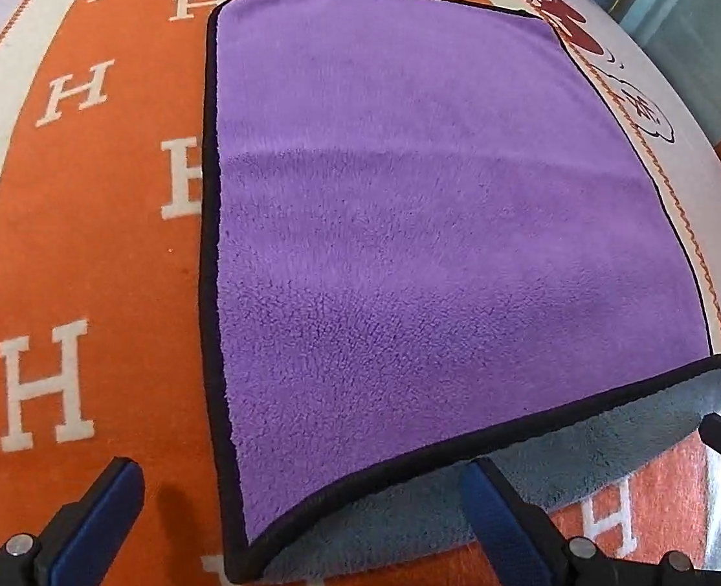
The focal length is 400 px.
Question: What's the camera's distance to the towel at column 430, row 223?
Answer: 162 millimeters

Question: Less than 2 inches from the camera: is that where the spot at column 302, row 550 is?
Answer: nope

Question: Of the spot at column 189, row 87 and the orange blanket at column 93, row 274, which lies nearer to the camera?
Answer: the orange blanket at column 93, row 274

